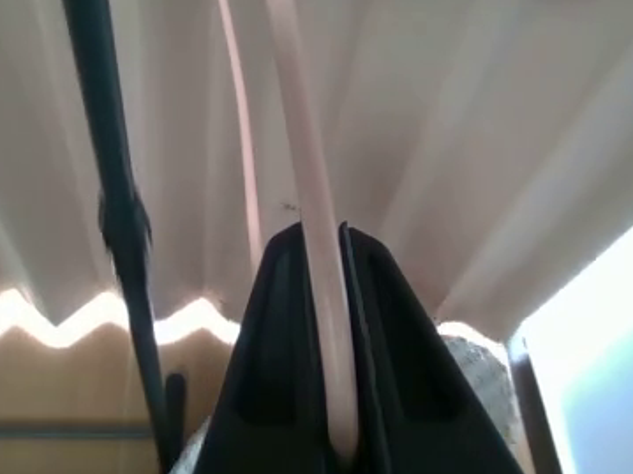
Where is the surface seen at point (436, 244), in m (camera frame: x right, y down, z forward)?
(0.197, 0.013, 0.954)

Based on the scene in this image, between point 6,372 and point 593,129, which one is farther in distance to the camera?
point 6,372

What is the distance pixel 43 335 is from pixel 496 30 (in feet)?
2.93

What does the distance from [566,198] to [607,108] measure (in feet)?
0.58

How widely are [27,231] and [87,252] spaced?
0.11m

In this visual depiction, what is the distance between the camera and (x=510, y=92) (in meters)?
0.71

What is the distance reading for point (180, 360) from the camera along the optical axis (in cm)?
104.8

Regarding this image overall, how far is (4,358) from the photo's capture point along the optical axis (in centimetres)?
98.5

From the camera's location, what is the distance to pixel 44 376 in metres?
0.99

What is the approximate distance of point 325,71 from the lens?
67.4cm

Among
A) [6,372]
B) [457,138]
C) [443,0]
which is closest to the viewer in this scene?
[443,0]

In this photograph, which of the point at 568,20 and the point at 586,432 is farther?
the point at 586,432

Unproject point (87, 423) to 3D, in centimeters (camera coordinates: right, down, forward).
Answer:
(-39.9, 32.7, 95.9)

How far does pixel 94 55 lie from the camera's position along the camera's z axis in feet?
1.07

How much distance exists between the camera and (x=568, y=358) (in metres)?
1.02

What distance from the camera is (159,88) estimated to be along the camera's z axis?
0.67 m

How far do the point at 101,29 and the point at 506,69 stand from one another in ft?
1.69

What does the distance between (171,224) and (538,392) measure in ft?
2.46

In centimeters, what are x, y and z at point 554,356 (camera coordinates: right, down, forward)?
(43.3, 21.9, 105.3)

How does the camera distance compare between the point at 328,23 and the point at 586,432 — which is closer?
the point at 328,23

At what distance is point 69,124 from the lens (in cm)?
68.9

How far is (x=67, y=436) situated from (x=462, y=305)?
74.7cm

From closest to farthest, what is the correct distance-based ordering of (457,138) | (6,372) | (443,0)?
(443,0) → (457,138) → (6,372)
